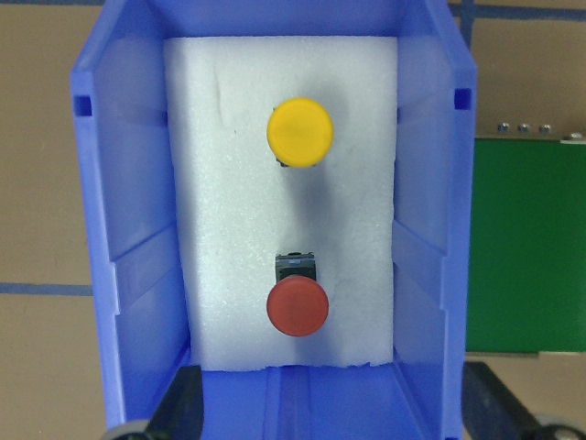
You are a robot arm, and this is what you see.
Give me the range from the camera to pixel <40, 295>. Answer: about 0.369 meters
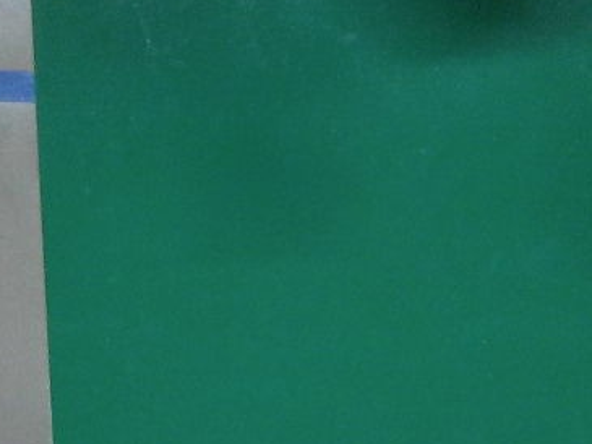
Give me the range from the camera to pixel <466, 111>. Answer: about 0.182 meters
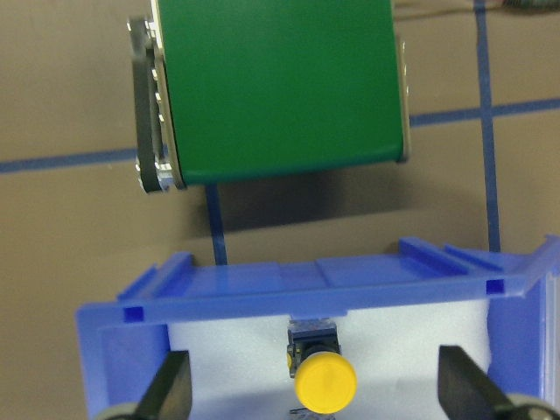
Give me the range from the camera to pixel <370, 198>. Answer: about 0.345 meters
